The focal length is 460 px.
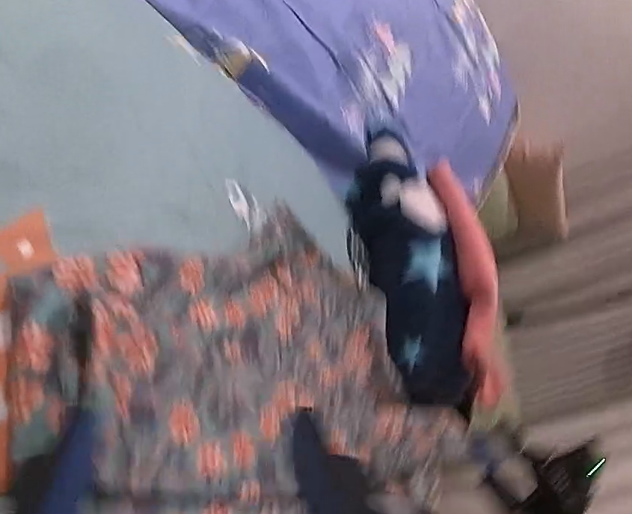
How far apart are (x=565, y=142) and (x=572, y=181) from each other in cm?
23.5

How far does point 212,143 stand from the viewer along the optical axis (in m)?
0.338

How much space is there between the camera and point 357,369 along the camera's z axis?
426 mm

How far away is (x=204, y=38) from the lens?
1.617ft

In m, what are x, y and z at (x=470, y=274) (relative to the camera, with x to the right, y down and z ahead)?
(0.177, 0.016, 0.502)

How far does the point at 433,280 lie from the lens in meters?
0.503

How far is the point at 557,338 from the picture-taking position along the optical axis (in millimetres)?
1588

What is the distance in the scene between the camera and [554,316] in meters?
1.650

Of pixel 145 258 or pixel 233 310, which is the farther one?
pixel 233 310

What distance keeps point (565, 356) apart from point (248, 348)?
163.8 cm

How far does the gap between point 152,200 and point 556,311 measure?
1.771m

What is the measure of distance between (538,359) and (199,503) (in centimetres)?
168.5

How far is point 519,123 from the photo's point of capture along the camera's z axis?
158.7 centimetres

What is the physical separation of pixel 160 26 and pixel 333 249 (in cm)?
27.4

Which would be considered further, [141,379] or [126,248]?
[126,248]

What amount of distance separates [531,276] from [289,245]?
171.5cm

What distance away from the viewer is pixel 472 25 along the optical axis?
120.1 centimetres

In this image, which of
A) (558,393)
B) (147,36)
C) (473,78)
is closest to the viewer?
(147,36)

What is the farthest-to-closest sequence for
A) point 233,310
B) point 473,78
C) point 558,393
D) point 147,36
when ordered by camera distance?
point 558,393 → point 473,78 → point 147,36 → point 233,310

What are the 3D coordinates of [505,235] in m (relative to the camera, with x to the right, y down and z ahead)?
(0.780, -0.102, 1.765)

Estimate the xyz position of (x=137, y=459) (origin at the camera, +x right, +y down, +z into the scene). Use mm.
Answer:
(-76, 90, 178)

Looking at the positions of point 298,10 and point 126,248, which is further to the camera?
point 298,10

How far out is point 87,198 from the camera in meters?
0.233
